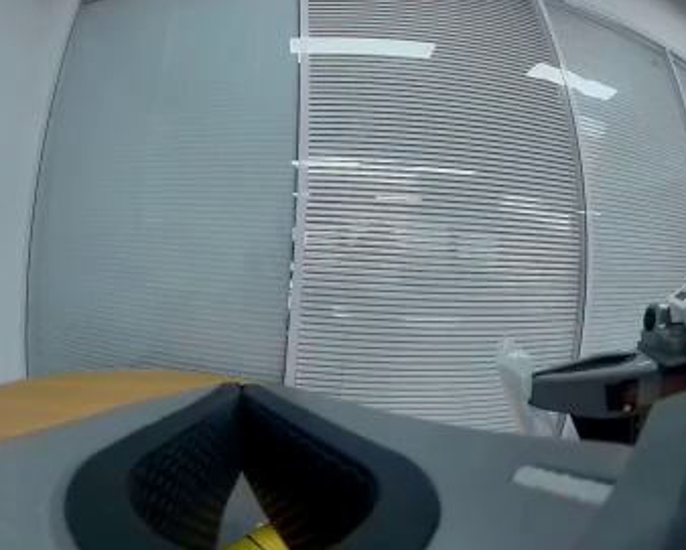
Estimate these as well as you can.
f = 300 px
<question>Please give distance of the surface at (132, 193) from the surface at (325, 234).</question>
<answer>70.3 centimeters</answer>
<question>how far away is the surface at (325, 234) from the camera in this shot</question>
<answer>98.5 centimeters</answer>
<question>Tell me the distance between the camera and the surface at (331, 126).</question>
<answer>97.8 centimeters</answer>
